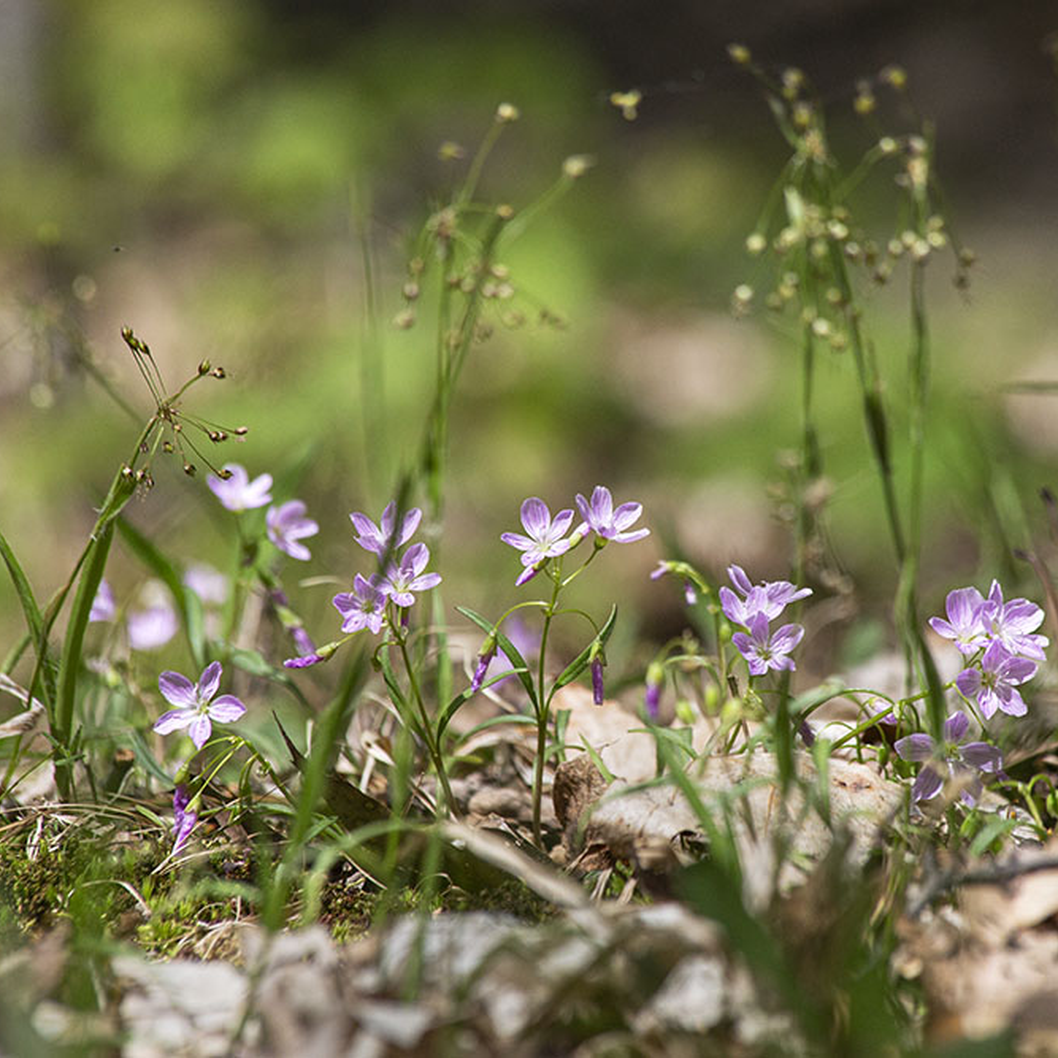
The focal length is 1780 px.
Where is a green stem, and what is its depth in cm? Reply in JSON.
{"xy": [541, 713], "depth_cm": 33.3}
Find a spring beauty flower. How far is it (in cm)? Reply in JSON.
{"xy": [947, 759], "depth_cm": 33.2}
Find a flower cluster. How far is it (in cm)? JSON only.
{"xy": [979, 686], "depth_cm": 33.4}
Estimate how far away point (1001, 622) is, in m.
0.335
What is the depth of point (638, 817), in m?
0.332
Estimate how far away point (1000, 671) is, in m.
0.332
